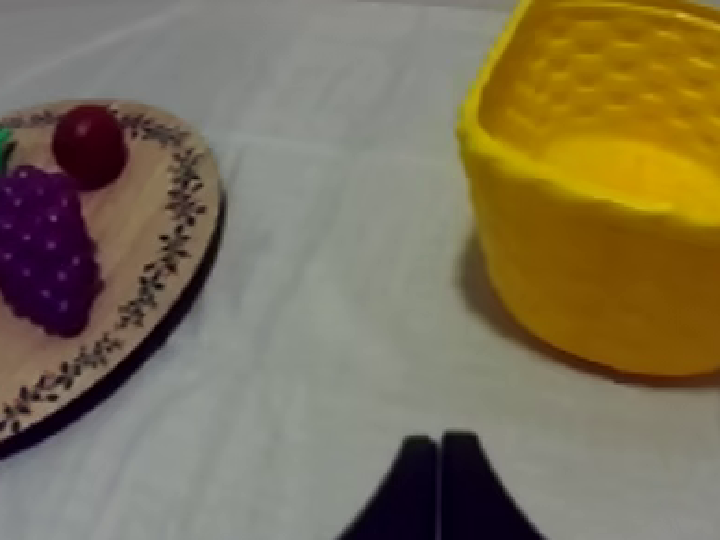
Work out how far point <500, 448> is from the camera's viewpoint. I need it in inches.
12 in.
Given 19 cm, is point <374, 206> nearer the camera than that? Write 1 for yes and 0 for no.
0
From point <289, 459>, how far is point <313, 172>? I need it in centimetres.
20 cm.
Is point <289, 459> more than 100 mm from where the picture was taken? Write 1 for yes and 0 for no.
1
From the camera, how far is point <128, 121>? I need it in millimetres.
482 mm.
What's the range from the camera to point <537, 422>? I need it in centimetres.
31 cm.
